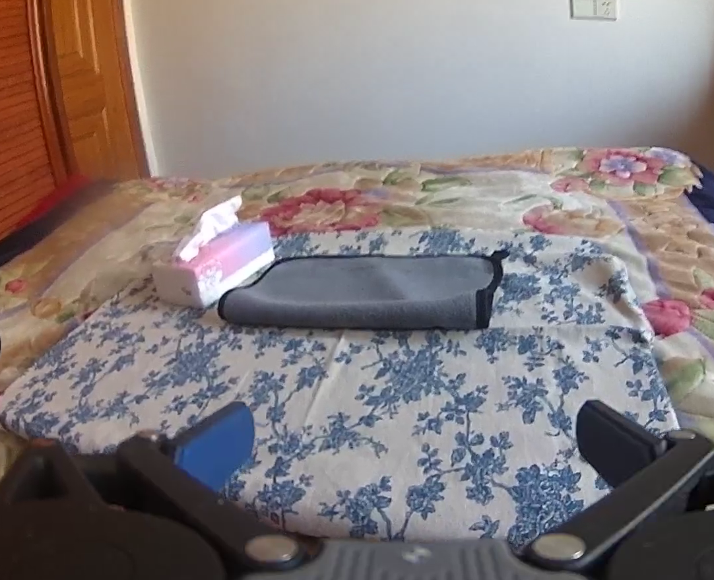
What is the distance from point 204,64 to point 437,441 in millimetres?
1931

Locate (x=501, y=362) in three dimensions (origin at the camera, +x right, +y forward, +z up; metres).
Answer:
(0.121, 0.398, -0.062)

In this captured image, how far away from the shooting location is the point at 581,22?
53.80 inches

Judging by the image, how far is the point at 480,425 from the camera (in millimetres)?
333

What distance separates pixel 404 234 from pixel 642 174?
0.54m

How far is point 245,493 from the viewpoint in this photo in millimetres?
309

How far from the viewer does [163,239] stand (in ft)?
2.91

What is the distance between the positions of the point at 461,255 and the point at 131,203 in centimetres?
79.1

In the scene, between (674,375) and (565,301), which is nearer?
(674,375)

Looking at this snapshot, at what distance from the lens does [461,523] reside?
0.26m

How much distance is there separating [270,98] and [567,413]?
1776mm

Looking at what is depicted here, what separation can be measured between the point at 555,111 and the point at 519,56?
23.6 centimetres

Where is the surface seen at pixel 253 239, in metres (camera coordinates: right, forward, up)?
(-0.136, 0.630, 0.065)

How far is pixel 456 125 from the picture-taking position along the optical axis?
1.68m

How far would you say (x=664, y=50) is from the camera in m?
1.31

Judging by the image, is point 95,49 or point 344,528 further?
point 95,49

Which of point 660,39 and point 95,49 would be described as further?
point 95,49

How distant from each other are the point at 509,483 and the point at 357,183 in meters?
0.81

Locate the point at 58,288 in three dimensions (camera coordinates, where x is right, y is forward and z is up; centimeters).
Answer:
(-51.7, 72.8, 0.3)

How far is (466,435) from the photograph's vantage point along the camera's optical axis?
327 mm

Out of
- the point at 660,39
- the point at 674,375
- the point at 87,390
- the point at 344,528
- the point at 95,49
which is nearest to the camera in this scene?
the point at 344,528

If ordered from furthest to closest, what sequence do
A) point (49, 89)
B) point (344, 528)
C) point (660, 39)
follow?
point (660, 39) → point (49, 89) → point (344, 528)

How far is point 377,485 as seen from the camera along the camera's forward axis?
29.7 centimetres
